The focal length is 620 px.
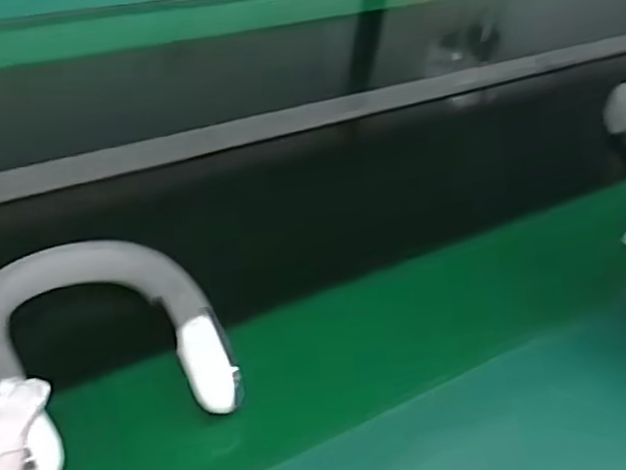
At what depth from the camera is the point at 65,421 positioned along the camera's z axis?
50.7 centimetres

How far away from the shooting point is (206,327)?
1.647 feet

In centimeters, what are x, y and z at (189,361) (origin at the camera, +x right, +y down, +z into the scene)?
(-10.1, 10.2, 50.2)

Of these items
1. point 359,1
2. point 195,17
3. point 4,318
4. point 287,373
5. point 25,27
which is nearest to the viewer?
point 4,318

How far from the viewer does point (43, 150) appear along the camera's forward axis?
3.954 ft

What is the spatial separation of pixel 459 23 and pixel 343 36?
2.020 ft

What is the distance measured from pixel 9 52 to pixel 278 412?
2.649ft

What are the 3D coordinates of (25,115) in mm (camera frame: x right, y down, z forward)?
(-552, -229, 1152)

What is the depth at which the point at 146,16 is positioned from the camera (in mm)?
1201

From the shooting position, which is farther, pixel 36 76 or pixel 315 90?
pixel 315 90

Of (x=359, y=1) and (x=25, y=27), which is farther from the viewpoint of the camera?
(x=359, y=1)

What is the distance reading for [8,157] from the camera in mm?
1161

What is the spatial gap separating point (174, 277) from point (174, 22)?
852 millimetres

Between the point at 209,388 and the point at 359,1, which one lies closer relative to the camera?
the point at 209,388

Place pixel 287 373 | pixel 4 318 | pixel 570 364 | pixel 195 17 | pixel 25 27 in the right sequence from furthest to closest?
pixel 195 17 → pixel 25 27 → pixel 287 373 → pixel 570 364 → pixel 4 318

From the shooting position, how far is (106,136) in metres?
1.273

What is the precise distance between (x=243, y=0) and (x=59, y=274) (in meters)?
0.909

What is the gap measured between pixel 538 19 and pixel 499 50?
0.437 feet

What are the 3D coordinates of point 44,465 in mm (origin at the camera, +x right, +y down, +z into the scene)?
(-177, 151, 400)

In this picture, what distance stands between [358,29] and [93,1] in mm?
598

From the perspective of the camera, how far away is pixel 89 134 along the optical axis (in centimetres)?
125.1

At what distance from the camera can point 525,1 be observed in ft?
5.989

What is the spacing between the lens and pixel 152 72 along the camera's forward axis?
126.0 cm
